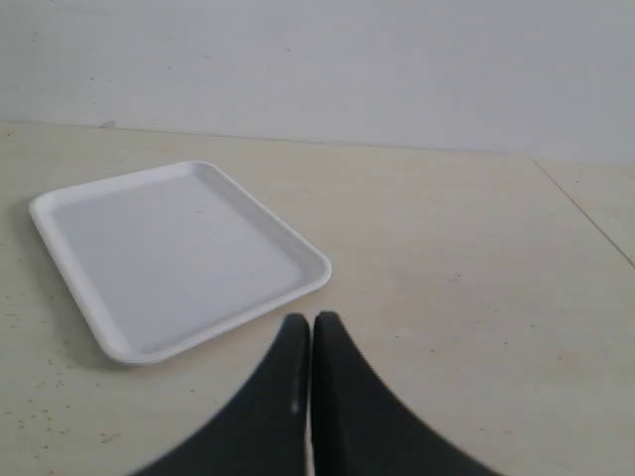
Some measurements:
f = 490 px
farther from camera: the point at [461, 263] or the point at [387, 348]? the point at [461, 263]
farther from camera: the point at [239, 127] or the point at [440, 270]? the point at [239, 127]
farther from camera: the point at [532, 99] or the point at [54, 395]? the point at [532, 99]
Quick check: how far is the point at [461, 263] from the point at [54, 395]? 35.6 cm
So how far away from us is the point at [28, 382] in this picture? 32.2 cm
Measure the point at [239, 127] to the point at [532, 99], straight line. 40.3 cm
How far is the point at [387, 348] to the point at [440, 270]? 12.1 cm
